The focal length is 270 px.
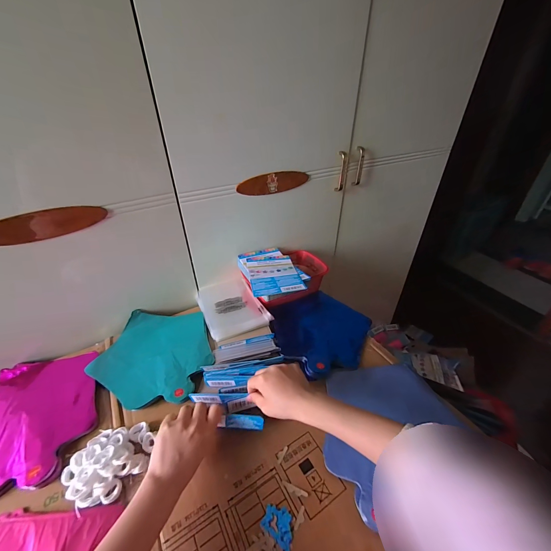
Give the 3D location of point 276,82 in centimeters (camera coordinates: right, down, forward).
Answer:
(0.1, -45.6, 63.2)

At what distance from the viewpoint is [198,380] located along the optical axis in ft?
1.66

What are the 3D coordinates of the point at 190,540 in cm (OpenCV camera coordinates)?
(-11.0, 34.1, 34.5)

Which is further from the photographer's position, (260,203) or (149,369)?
(260,203)

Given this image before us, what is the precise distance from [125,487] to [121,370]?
0.21m

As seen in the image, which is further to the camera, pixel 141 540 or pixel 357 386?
pixel 357 386

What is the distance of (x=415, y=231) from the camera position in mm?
1182

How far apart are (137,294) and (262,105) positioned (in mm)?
549

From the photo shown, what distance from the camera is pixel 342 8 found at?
54.9 centimetres

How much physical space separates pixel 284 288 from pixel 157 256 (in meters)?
0.33

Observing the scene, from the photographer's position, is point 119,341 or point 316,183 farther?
point 316,183

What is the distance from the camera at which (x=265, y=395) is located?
0.39 meters

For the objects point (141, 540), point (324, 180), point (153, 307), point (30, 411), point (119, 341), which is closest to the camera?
point (141, 540)

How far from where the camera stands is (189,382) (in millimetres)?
499

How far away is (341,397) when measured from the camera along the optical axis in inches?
19.69

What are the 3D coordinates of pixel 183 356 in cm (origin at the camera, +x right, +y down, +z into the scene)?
(-18.9, 16.6, 54.8)

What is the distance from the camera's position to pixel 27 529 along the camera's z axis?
13.46 inches

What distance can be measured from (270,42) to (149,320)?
0.70m

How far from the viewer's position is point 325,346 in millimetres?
580

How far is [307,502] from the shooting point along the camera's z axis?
374mm

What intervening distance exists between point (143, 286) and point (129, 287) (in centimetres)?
3.0

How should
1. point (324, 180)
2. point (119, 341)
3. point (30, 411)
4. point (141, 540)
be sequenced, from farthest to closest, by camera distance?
point (324, 180), point (119, 341), point (30, 411), point (141, 540)

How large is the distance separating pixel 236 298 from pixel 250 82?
1.722ft
